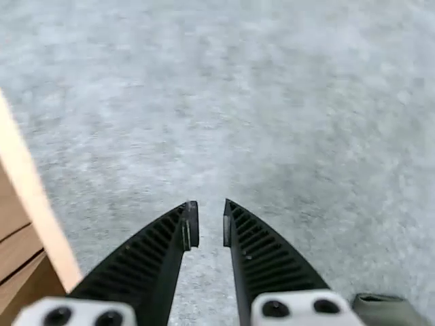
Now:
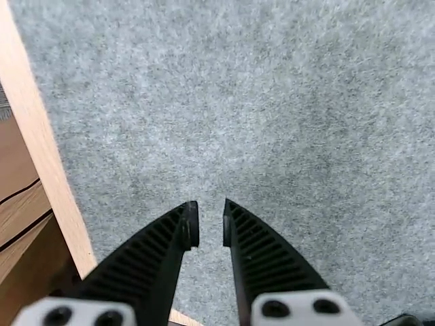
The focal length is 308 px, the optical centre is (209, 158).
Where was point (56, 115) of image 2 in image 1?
[35, 149]
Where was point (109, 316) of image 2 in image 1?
on the gripper
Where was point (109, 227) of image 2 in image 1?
[94, 250]
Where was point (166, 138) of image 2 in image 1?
[136, 160]
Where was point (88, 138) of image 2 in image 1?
[65, 167]
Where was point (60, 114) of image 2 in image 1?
[38, 148]
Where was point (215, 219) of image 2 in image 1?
hidden
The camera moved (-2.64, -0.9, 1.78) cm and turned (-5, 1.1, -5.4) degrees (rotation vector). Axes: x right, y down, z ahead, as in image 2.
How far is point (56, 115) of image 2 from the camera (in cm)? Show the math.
Match in image 1: (35, 149)
Lens distortion: small
Without the rotation = (35, 149) rotated by (5, -1.1, 5.4) degrees = (28, 105)
Shift in x = 28 - 56 = -28 px
Pixels from centre = 28 - 209 = -181 px
Depth = (focal length * move right - pixels from centre * move ahead) / shift = (308 * (-2.64) - (-181) * 1.78) / (-28) = (-813.12 - (-322.18)) / (-28) = -490.94 / (-28) = 17.5 cm
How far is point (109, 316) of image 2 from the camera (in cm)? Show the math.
Match in image 1: it moves with the camera, so can't triangulate
Estimated depth ≈ 7.1 cm
